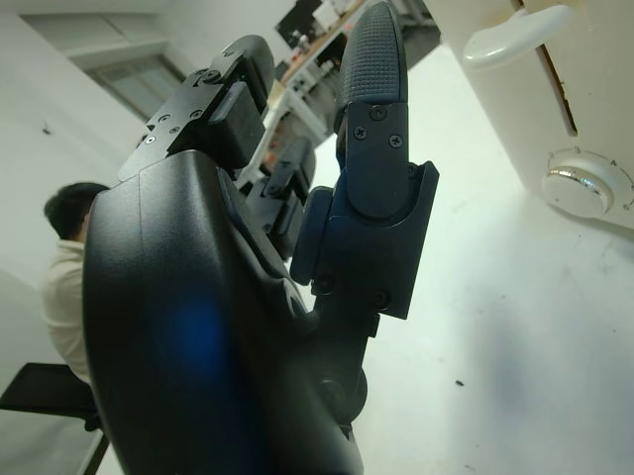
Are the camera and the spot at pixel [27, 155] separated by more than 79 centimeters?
Yes.

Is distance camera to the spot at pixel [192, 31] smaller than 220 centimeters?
No.

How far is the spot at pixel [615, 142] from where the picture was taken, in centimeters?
It's 10.5 centimeters away.

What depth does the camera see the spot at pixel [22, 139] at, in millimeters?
The camera is 1858 millimeters from the spot at pixel [22, 139].

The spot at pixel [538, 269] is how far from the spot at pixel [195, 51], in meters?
4.866 meters or so.

